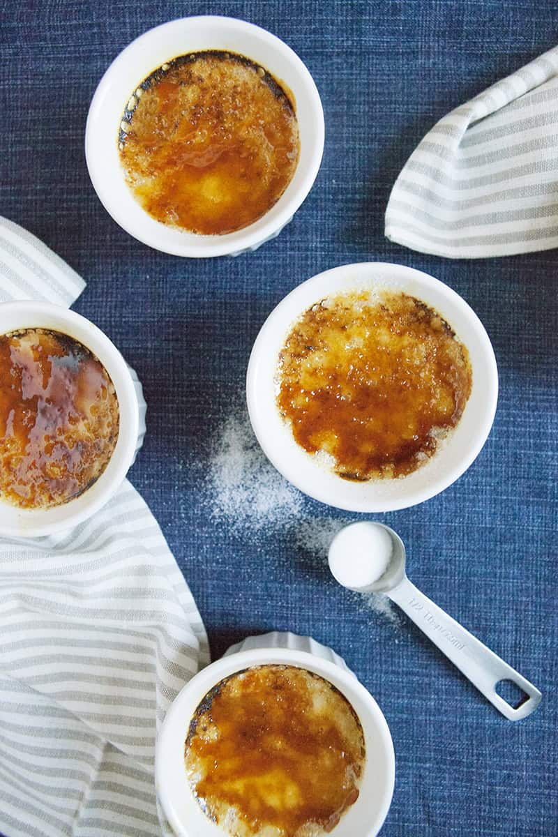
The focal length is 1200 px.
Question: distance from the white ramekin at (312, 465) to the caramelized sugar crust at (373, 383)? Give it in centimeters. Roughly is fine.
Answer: 4

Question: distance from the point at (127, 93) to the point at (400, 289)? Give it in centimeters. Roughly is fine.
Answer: 13

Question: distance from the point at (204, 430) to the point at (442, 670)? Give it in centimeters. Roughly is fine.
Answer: 14

